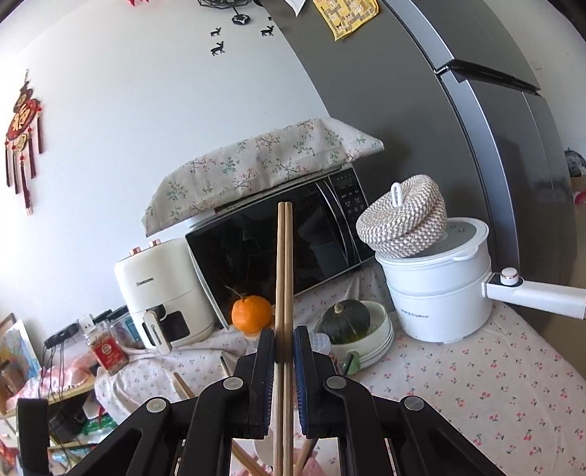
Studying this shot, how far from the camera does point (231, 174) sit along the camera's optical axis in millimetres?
536

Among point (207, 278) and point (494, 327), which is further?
point (207, 278)

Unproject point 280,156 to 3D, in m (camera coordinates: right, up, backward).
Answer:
(-0.028, 0.190, -0.562)

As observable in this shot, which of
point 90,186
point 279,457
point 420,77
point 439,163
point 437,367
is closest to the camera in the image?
point 279,457

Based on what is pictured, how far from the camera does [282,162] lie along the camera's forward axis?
565 millimetres

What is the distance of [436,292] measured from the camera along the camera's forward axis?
0.353 meters

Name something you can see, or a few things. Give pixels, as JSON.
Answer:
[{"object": "tall grey fridge", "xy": [488, 118]}]

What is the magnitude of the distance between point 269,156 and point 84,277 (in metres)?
0.851

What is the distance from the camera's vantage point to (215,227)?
54.5 cm

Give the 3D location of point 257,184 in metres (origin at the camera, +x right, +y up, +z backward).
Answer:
(-0.079, 0.119, -0.550)

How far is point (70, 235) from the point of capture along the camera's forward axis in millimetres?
716

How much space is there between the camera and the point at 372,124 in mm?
717

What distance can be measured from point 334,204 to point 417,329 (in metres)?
0.345

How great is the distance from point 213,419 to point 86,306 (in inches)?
42.57

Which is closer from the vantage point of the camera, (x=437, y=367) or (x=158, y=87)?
(x=437, y=367)

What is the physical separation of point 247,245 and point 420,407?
0.531 metres

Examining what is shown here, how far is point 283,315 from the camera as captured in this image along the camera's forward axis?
0.119 metres

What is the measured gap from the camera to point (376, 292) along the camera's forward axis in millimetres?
685
